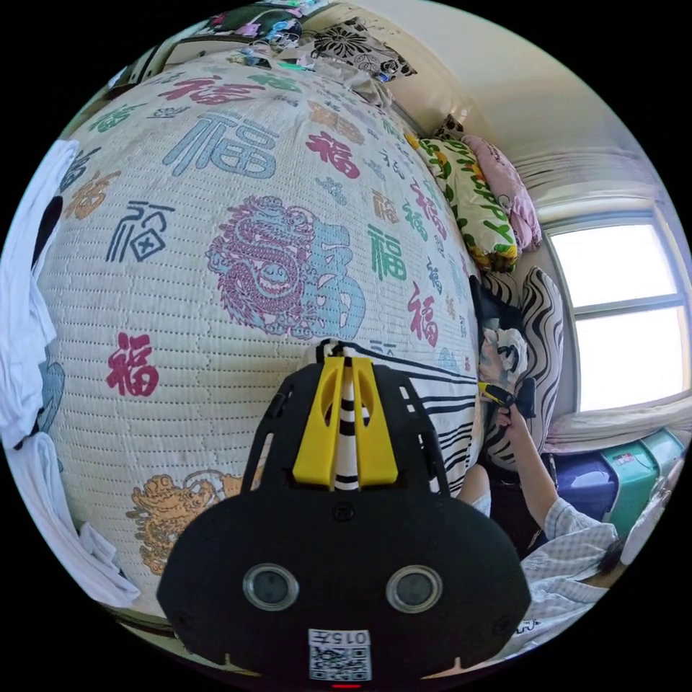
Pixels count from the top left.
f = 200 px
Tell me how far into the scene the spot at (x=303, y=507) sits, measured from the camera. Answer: 4.6 centimeters.
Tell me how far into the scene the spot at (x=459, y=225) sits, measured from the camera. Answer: 90.4 centimeters.
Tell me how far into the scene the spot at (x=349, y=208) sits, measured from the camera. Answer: 30.1 centimeters.
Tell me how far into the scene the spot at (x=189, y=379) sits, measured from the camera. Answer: 14.3 centimeters.
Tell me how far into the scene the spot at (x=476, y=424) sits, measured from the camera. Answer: 64.4 centimeters.
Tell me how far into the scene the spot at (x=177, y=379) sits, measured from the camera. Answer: 13.6 centimeters.
